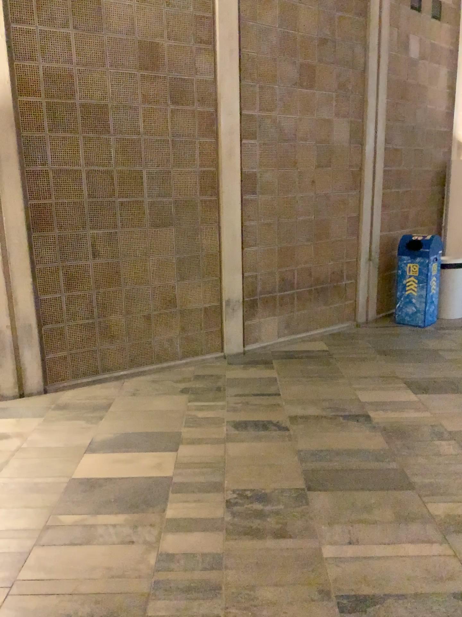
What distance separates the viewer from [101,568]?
2.27 m

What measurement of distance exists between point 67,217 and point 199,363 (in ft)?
5.89

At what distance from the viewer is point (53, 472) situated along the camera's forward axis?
120 inches

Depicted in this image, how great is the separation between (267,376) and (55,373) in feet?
6.01

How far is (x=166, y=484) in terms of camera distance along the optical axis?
2.92 meters

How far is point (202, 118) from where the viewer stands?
14.9 ft

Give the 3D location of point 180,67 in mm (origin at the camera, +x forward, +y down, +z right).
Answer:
(4355, -1996, -423)

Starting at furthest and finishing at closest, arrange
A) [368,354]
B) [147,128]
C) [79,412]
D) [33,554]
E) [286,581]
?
1. [368,354]
2. [147,128]
3. [79,412]
4. [33,554]
5. [286,581]

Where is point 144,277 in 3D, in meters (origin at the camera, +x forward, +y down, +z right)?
(4.56, -0.22, -0.77)

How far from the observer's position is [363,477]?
2.93m

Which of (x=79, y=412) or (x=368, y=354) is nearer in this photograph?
(x=79, y=412)

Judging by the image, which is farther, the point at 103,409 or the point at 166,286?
the point at 166,286

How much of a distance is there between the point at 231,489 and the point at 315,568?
73 cm

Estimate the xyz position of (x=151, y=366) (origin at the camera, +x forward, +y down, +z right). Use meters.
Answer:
(4.75, 0.60, -0.73)

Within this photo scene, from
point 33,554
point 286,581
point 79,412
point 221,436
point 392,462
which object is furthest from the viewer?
point 79,412

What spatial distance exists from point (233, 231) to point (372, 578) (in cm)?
332

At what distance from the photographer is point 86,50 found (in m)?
3.97

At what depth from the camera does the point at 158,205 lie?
4.50m

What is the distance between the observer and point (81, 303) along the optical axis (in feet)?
14.2

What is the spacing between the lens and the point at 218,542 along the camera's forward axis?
242cm

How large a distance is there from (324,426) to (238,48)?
3379mm

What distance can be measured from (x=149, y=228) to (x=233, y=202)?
0.87m
